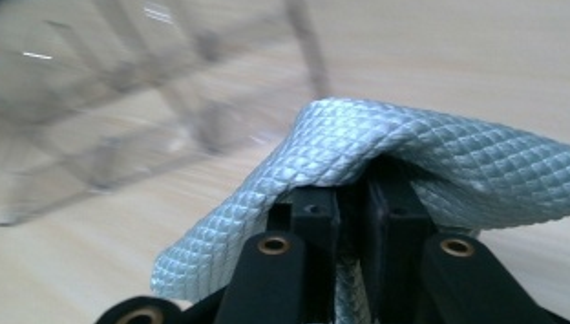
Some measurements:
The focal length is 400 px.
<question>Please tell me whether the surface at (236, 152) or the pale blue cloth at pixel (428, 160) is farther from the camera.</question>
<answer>The surface at (236, 152) is further away.</answer>
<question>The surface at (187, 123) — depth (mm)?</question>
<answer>Maybe 291 millimetres.</answer>
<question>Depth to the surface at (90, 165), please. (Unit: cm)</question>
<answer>Close to 29.8 centimetres.</answer>
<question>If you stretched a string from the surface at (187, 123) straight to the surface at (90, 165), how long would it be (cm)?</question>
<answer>Close to 7.8 centimetres.</answer>
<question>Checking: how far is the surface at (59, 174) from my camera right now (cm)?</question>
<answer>Depth: 30.3 centimetres.</answer>
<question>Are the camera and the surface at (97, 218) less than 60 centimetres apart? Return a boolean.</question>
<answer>True</answer>
